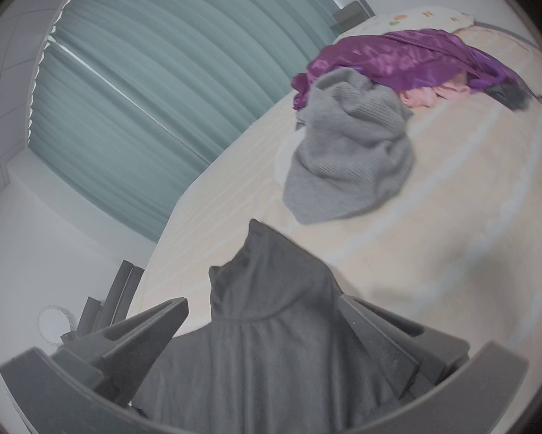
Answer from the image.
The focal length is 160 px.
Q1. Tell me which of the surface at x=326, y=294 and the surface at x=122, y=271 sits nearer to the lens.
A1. The surface at x=326, y=294 is closest.

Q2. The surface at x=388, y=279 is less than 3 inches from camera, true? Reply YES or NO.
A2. NO.

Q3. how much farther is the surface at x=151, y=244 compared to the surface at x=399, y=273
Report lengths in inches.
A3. The surface at x=151, y=244 is farther by 74.7 inches.

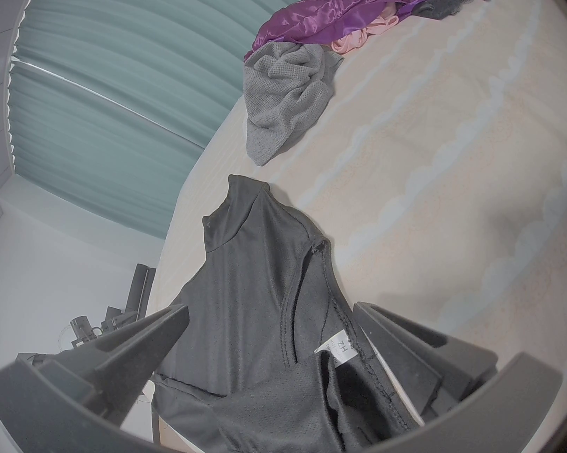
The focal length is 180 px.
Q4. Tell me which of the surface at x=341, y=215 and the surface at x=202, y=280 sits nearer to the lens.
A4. The surface at x=341, y=215 is closest.

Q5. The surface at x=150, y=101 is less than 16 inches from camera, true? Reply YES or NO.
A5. NO.

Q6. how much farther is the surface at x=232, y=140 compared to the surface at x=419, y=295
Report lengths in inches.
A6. The surface at x=232, y=140 is farther by 17.9 inches.

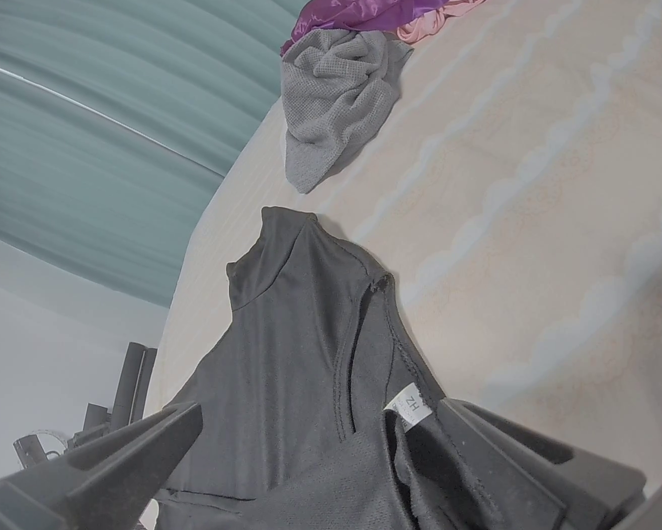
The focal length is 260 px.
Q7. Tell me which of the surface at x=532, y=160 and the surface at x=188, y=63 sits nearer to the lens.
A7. The surface at x=532, y=160 is closest.

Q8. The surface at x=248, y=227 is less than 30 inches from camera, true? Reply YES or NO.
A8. YES.

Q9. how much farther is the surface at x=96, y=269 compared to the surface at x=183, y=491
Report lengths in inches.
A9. The surface at x=96, y=269 is farther by 58.4 inches.

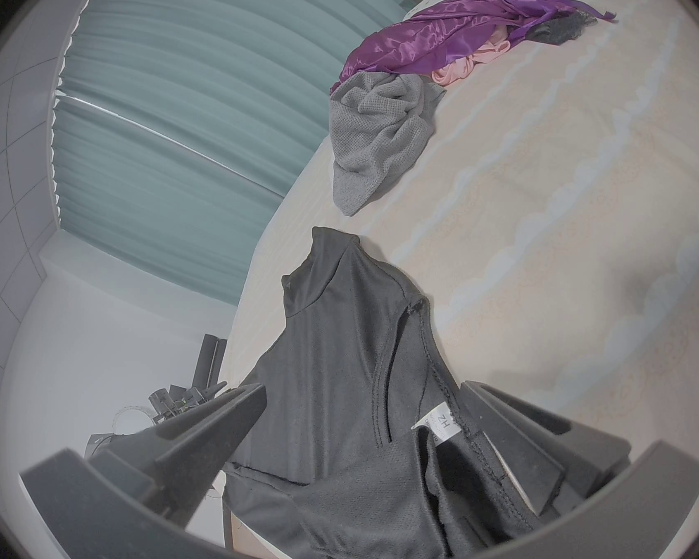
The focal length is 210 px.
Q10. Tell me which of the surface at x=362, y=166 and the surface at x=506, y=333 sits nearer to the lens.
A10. The surface at x=506, y=333 is closest.

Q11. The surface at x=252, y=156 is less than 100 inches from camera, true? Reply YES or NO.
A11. YES.

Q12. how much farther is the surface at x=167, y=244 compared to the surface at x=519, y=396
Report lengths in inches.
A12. The surface at x=167, y=244 is farther by 66.4 inches.

